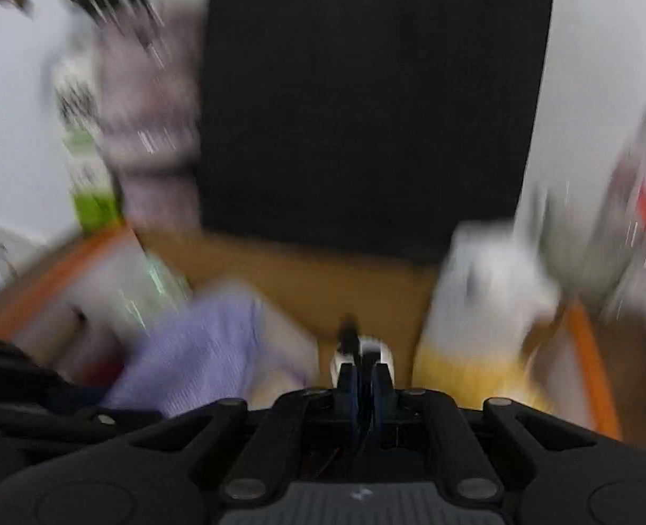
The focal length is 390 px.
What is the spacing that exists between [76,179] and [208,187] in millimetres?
214

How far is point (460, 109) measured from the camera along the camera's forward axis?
0.705 feet

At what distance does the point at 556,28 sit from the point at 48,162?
2.465ft

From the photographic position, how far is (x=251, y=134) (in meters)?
0.283

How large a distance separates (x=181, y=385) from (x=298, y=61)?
0.213 meters

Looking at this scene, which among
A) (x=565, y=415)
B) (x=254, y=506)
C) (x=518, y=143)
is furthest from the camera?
(x=518, y=143)

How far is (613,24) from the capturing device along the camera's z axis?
21.4 cm

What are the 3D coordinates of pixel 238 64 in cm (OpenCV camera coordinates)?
(-6.5, -14.4, 25.8)

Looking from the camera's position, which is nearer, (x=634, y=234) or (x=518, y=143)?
(x=518, y=143)

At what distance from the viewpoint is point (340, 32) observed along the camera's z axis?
0.224 metres

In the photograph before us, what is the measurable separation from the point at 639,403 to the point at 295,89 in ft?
1.137

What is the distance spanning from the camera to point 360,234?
11.29 inches

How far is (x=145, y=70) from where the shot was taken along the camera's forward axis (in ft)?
0.915

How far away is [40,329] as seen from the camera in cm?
20.3

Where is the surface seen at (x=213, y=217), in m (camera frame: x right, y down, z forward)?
(-0.096, -0.039, 0.332)

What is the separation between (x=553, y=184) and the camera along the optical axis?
30.8 cm

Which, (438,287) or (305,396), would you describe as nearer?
(305,396)
